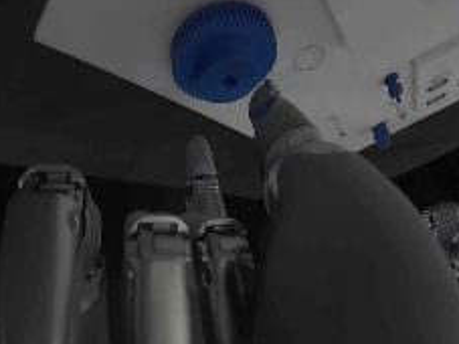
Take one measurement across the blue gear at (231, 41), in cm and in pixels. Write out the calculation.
Actual span ≈ 5.5 cm
Opposite edges: (183, 90), (262, 11)
Span in the image = √((262 − 183)² + (90 − 11)²) = 112 px
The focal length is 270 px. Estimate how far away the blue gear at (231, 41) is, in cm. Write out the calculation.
Distance = focal length × actual span / span in the image = 270 × 5.5 / 112 = 13.3 cm
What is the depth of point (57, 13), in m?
0.093
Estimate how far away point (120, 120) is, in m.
0.183
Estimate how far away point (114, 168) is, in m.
0.243
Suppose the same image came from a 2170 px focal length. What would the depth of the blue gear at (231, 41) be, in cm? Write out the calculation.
Distance = focal length × actual span / span in the image = 2170 × 5.5 / 112 = 106.6 cm
